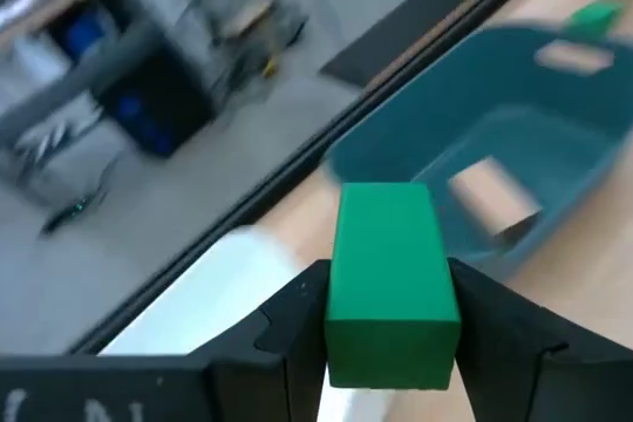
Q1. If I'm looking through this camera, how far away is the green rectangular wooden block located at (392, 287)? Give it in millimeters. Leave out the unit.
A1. 87

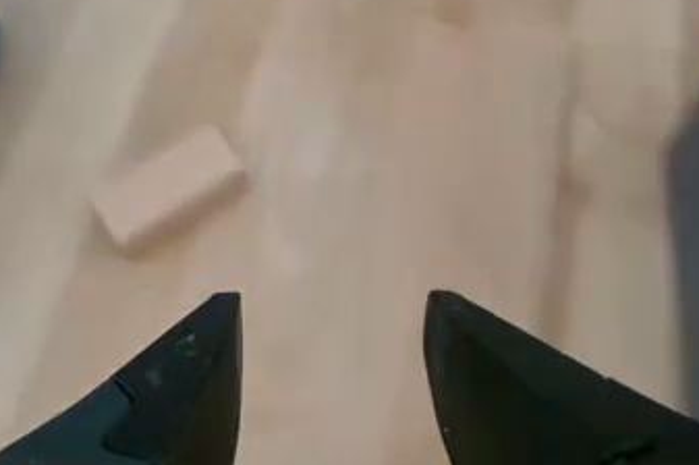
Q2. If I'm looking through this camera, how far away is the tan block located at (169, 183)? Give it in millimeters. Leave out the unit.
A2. 275

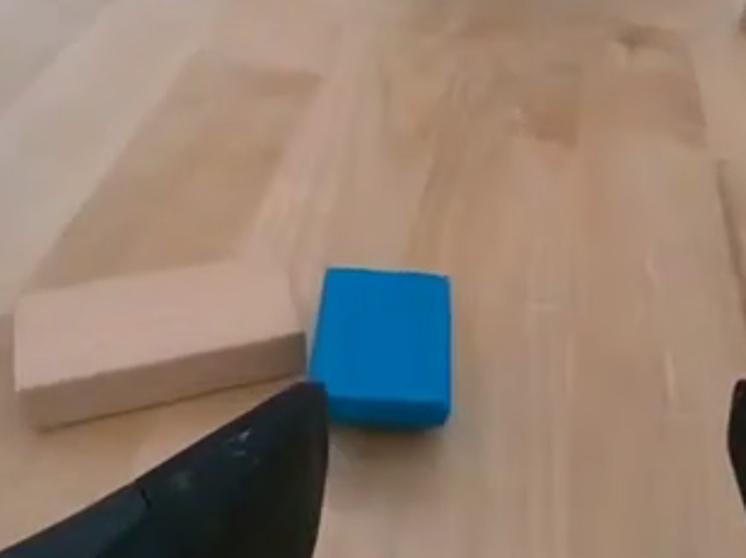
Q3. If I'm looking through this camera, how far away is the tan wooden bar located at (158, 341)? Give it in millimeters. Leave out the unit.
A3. 170

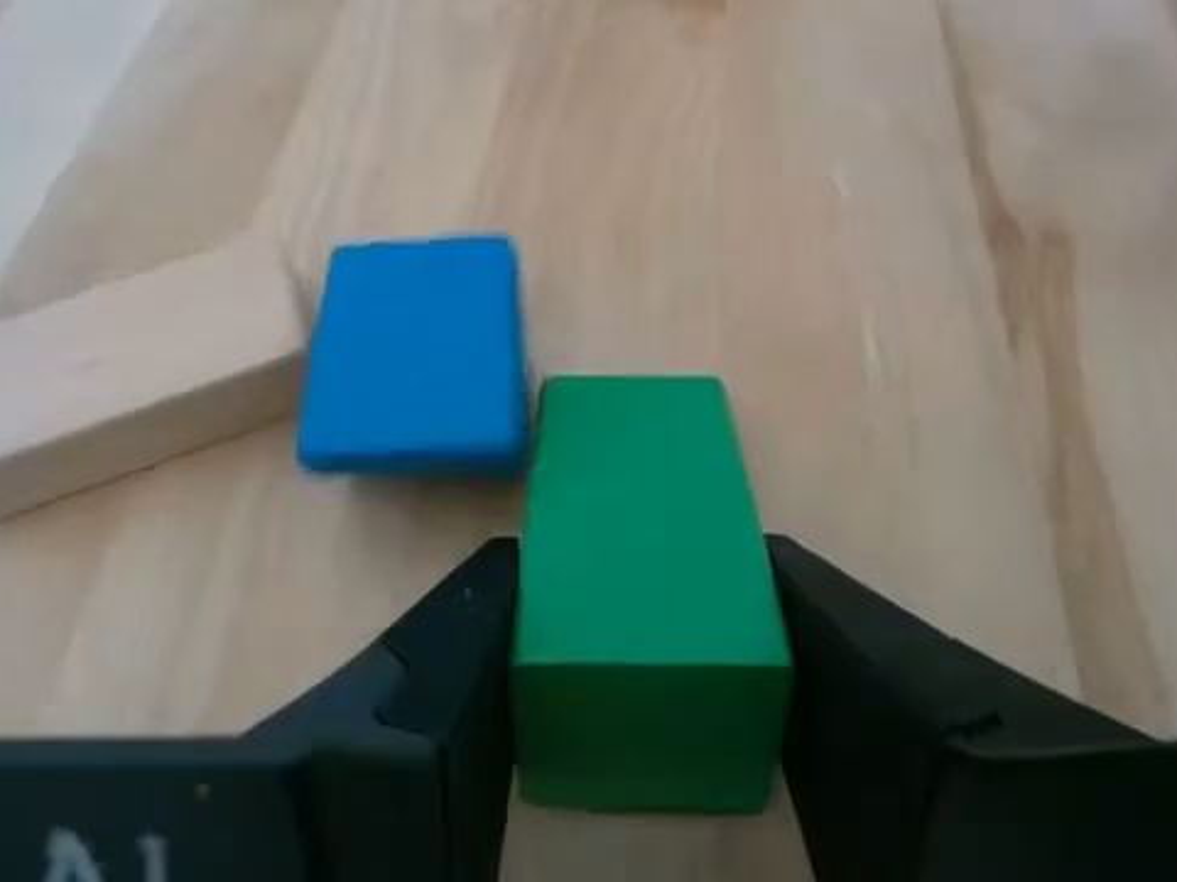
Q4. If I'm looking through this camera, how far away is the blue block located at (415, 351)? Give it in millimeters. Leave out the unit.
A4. 111

